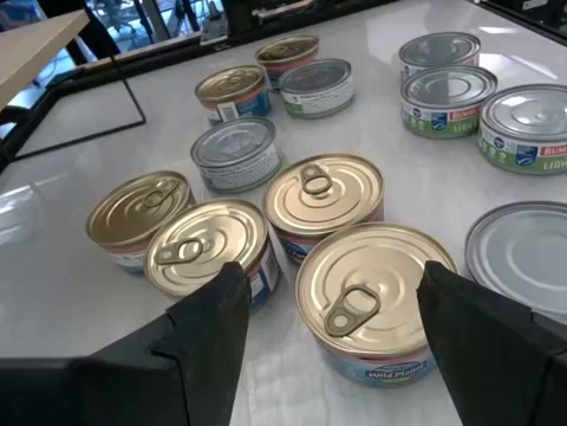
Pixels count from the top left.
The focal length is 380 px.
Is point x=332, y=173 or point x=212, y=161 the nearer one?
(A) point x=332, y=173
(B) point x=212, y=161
A
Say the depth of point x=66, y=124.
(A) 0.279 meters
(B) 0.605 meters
B
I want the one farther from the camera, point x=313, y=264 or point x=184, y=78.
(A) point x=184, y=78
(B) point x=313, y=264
A
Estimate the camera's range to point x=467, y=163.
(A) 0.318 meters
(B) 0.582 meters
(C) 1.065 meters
A
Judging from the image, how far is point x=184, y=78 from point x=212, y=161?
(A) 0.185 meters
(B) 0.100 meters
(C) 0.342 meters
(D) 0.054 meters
C
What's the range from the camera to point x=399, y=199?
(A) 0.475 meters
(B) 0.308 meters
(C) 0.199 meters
B
